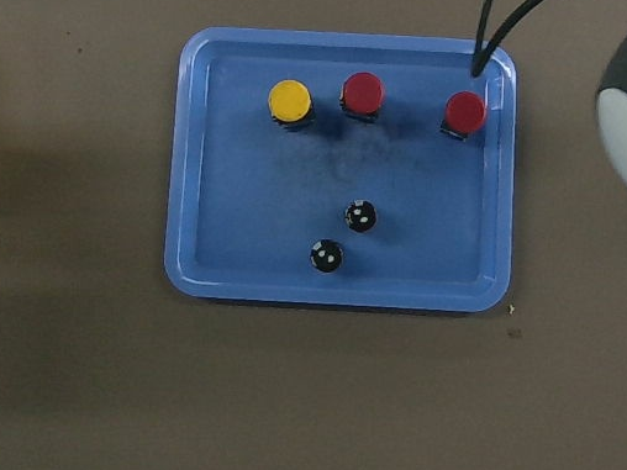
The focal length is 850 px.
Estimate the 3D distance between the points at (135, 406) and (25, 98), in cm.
32.5
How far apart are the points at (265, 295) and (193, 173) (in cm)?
14.1
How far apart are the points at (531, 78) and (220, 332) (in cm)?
40.4
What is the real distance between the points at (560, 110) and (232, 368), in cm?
41.7
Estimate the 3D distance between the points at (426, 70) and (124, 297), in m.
0.377
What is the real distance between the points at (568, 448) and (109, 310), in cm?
46.9
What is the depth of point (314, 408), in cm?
82.4
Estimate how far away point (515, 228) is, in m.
0.834
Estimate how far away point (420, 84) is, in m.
0.858
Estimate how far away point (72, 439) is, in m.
0.819
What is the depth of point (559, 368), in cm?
83.5
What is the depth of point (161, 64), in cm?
86.5
